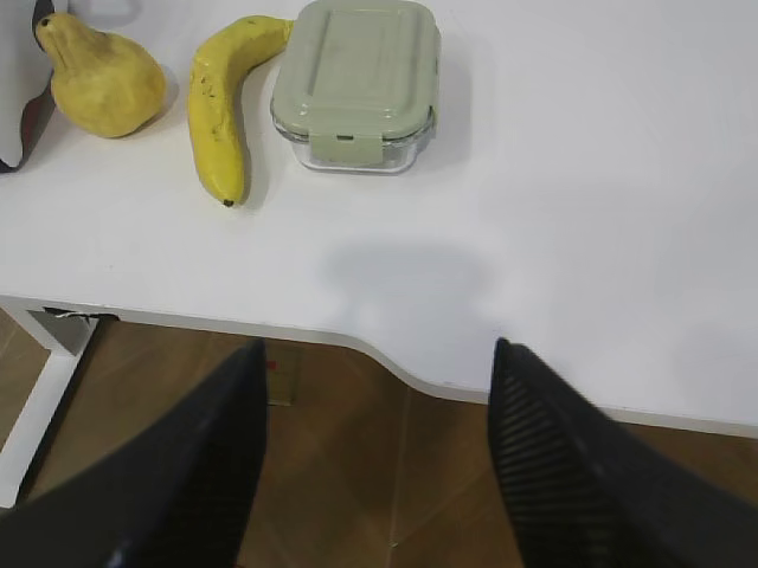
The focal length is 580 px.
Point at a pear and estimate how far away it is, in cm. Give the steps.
Pixel: (104, 81)
Edges: (76, 124), (114, 34)
Span in the image = √((114 − 76)² + (124 − 34)²) = 98 px
True span ≈ 6.8 cm
Depth = focal length × true span / span in the image = 580 × 6.8 / 98 = 40.2 cm
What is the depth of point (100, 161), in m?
0.42
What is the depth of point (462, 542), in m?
1.04
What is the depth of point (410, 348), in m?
0.34
